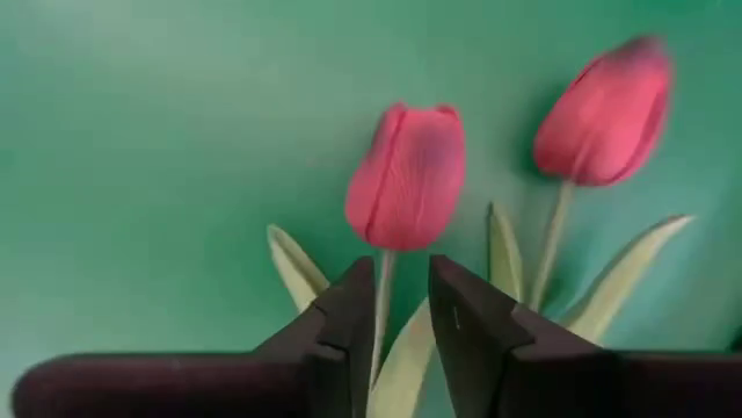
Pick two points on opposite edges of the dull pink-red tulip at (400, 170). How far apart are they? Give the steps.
Real size ≈ 2.8 cm
Opposite edges: (367, 154), (457, 198)
Apparent size = √((457 - 367)² + (198 - 154)²) = 100 px
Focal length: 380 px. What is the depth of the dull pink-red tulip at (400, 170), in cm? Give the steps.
Depth = focal length · real size / apparent size = 380 · 2.8 / 100 = 10.6 cm
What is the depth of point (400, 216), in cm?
10.2
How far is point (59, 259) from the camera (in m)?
0.130
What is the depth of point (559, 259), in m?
0.143
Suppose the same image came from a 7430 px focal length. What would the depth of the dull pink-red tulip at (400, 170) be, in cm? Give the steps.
Depth = focal length · real size / apparent size = 7430 · 2.8 / 100 = 208.0 cm
